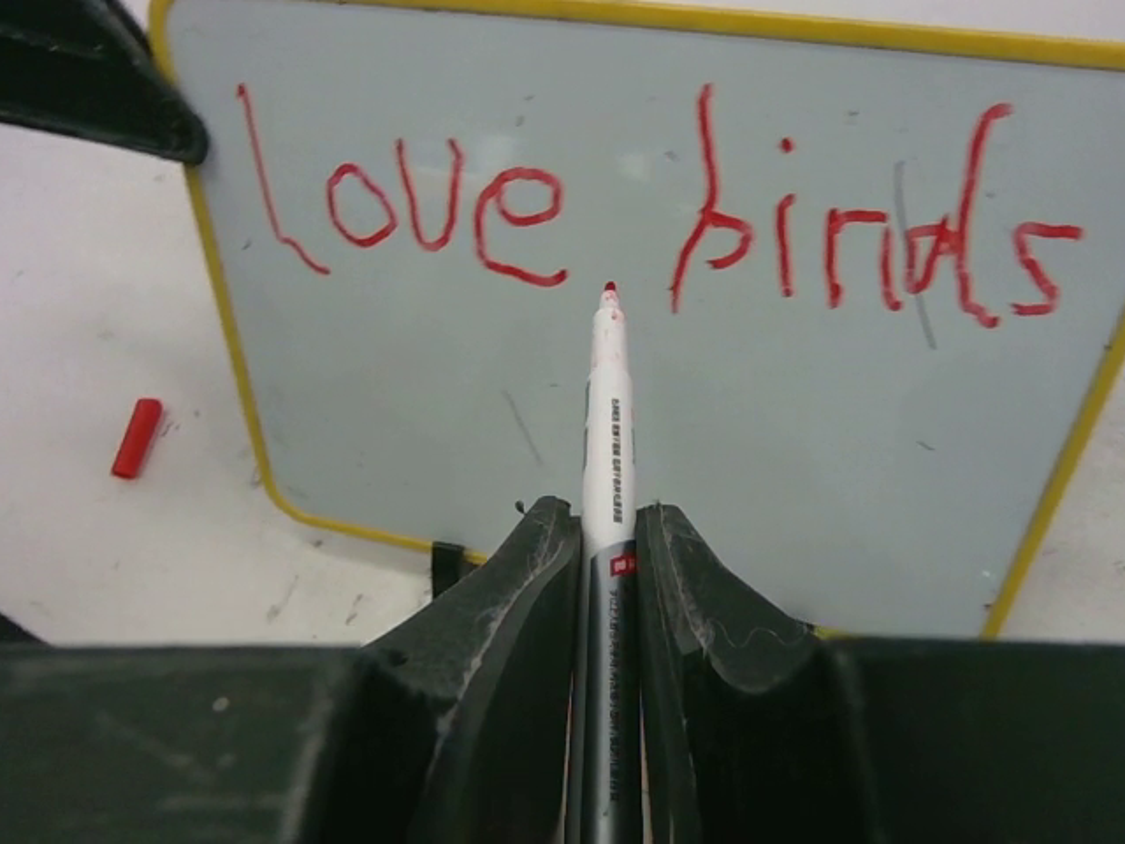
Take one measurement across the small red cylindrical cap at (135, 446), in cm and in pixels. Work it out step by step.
Real span ≈ 4.2 cm
Endpoints: (124, 477), (153, 400)
Span in pixels = √((153 - 124)² + (477 - 400)²) = 82 px
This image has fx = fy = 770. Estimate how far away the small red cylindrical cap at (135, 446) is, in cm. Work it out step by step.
Distance = focal length × real span / span in pixels = 770 × 4.2 / 82 = 39.4 cm
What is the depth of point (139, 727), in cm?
3.0
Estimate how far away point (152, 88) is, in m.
0.235
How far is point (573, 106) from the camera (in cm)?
21.4
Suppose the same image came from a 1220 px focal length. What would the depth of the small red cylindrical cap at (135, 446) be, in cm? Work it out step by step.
Distance = focal length × real span / span in pixels = 1220 × 4.2 / 82 = 62.5 cm
